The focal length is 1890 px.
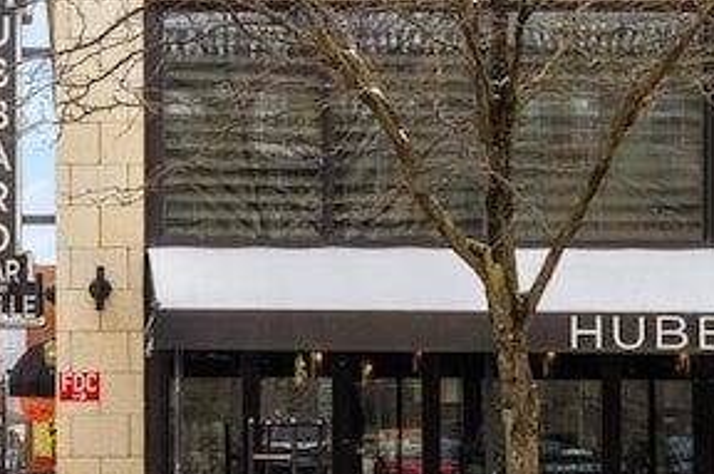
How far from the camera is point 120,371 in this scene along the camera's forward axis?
15332mm

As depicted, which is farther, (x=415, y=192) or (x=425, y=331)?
(x=425, y=331)

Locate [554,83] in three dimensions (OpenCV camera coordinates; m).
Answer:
(1.56, -1.22, 14.90)

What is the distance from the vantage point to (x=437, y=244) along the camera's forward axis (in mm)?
15615

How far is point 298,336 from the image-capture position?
1417cm

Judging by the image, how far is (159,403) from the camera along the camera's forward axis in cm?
1556

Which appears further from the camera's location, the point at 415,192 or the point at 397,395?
the point at 397,395

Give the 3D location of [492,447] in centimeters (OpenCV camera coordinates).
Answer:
(108, 168, 1504)

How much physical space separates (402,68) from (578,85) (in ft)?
4.84

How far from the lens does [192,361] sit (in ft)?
51.5

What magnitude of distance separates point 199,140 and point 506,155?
405 centimetres

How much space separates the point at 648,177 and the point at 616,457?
2.35 metres

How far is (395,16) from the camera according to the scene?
1519 cm

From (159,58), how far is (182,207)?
48.7 inches

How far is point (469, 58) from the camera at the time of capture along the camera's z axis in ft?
39.8

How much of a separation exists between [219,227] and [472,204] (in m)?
2.11

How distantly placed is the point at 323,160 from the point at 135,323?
80.4 inches

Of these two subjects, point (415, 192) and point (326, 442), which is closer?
point (415, 192)

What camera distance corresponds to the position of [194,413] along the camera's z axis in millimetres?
15712

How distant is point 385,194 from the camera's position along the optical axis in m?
15.5

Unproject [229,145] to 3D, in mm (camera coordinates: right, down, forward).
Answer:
(-1056, -759, 15644)
